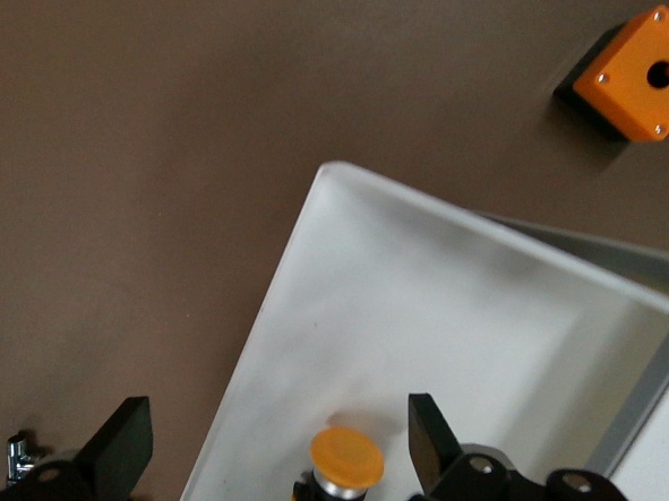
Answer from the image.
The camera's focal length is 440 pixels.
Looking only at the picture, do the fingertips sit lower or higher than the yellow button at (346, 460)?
higher
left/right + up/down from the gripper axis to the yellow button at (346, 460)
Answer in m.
right 0.030 meters, down 0.054 meters
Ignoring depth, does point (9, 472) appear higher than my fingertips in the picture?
no
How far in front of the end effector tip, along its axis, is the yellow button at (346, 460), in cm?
4.6 centimeters
